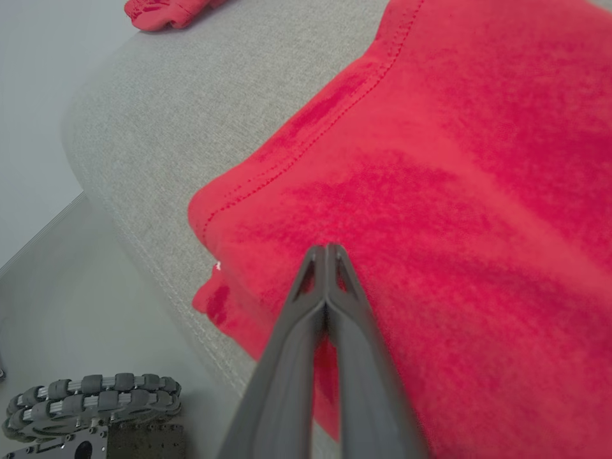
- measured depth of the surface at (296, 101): 0.193 metres.
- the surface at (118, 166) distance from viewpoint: 0.246 metres.
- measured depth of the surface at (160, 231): 0.199 metres.
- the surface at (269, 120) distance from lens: 0.195 metres.
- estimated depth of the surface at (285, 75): 0.209 metres.
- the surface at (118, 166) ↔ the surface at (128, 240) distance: 0.072 metres.
